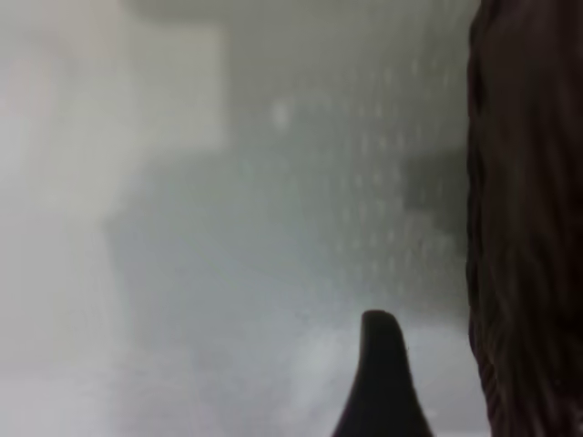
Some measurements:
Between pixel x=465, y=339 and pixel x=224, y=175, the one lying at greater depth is pixel x=465, y=339.
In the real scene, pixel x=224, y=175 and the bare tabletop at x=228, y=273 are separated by 36mm, point to point.
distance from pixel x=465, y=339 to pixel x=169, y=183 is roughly 128mm
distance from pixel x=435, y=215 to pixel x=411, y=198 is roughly 11mm
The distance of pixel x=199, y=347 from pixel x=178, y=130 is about 81mm.
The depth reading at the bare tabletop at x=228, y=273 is 201mm.
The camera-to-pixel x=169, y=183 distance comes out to 188mm.
